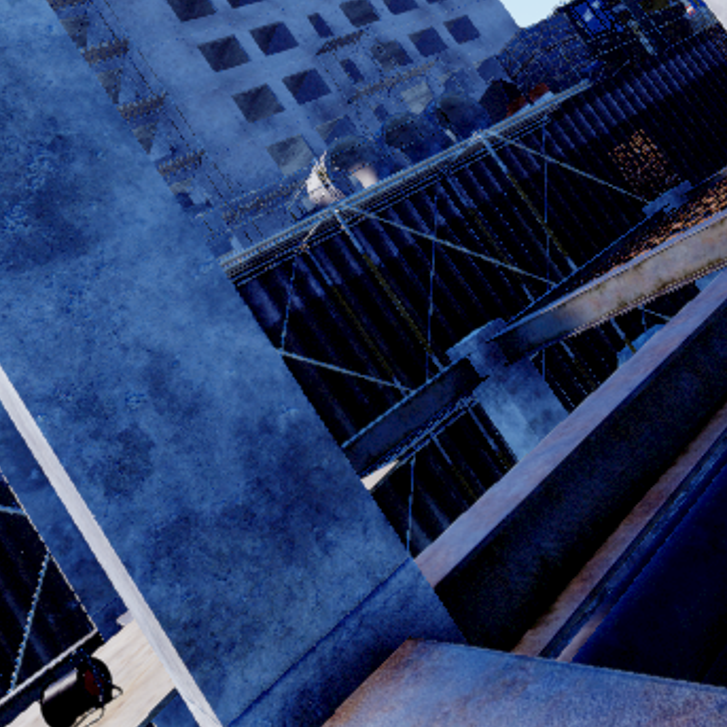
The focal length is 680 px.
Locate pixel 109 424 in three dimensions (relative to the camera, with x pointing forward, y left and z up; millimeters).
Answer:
(1664, 618, -140)

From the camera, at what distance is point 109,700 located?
310 cm

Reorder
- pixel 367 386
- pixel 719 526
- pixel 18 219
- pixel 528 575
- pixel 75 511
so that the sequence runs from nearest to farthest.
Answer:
1. pixel 18 219
2. pixel 75 511
3. pixel 528 575
4. pixel 719 526
5. pixel 367 386

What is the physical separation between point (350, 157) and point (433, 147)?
6.96 feet

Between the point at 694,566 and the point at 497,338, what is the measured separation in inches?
137

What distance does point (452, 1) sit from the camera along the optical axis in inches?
2043

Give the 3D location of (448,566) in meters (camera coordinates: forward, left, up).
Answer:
(2.12, -0.25, -0.60)

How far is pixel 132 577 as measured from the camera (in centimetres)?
160

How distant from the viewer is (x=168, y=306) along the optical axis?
1.80 meters

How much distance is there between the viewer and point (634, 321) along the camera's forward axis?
16.2 meters

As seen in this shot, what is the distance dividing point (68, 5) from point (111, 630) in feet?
140

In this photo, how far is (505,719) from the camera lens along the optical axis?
4.12 ft

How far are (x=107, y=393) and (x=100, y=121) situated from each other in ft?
2.56

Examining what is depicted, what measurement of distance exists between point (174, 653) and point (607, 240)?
54.0 feet

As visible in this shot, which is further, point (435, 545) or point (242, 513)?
point (435, 545)

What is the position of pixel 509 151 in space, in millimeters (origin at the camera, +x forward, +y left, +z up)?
(15865, -3500, 5148)

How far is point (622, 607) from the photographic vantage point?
541cm

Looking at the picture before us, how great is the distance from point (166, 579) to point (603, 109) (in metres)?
19.1

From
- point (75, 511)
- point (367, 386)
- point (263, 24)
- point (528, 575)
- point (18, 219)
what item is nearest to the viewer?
point (18, 219)

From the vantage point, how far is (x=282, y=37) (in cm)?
4586

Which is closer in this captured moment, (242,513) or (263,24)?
(242,513)

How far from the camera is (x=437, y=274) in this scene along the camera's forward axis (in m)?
14.1

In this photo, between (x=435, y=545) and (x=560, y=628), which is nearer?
(x=560, y=628)
